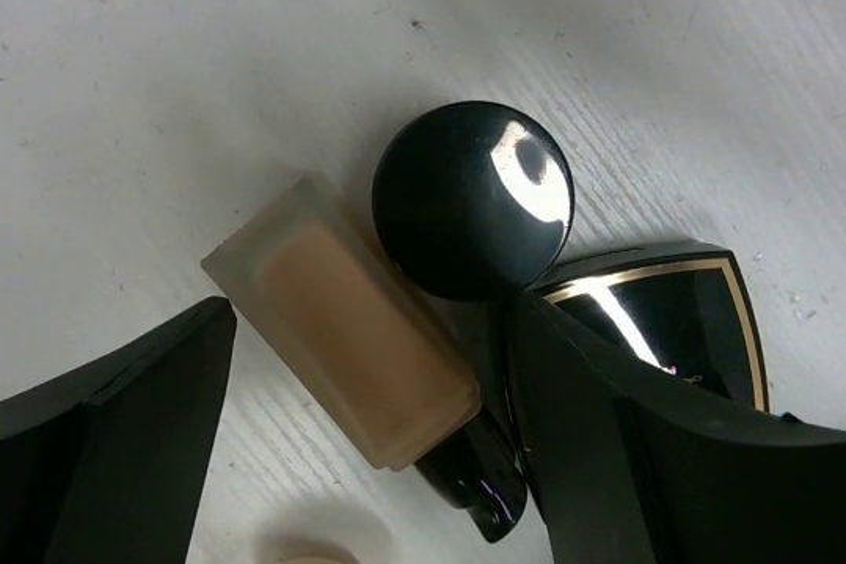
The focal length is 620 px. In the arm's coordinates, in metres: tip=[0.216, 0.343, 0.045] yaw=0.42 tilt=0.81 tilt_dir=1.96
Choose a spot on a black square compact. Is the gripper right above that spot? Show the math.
Black square compact: at (664, 310)
Where the gripper would land: (370, 307)
Gap right in the picture ≈ 0.072 m
Gap up in the picture ≈ -0.003 m
Picture right, in the arm's axes = (cos(yaw), sin(yaw)) = (cos(0.42), sin(0.42)) = (0.913, 0.408)
Picture up, in the arm's axes = (-sin(yaw), cos(yaw)) = (-0.408, 0.913)
Move = gap right × picture right + gap up × picture up = 0.072 × (0.913, 0.408) + (-0.003) × (-0.408, 0.913) = (0.067, 0.027) m
Target = tip + move = (0.216, 0.343) + (0.067, 0.027) = (0.283, 0.370) m
Length of the move = √(0.067² + 0.027²) = 0.072 m
Lined up (within 0.02 m)? 0.072 ≥ 0.02, so no
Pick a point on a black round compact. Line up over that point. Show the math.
Black round compact: at (471, 200)
Where the gripper would land: (370, 307)
Gap right in the picture ≈ 0.024 m
Gap up in the picture ≈ 0.026 m
Picture right, in the arm's axes = (cos(yaw), sin(yaw)) = (cos(0.42), sin(0.42)) = (0.913, 0.408)
Picture up, in the arm's axes = (-sin(yaw), cos(yaw)) = (-0.408, 0.913)
Move = gap right × picture right + gap up × picture up = 0.024 × (0.913, 0.408) + 0.026 × (-0.408, 0.913) = (0.011, 0.034) m
Target = tip + move = (0.216, 0.343) + (0.011, 0.034) = (0.227, 0.377) m
Length of the move = √(0.011² + 0.034²) = 0.036 m
Lined up before moving (within 0.02 m)? 0.036 ≥ 0.02, so no
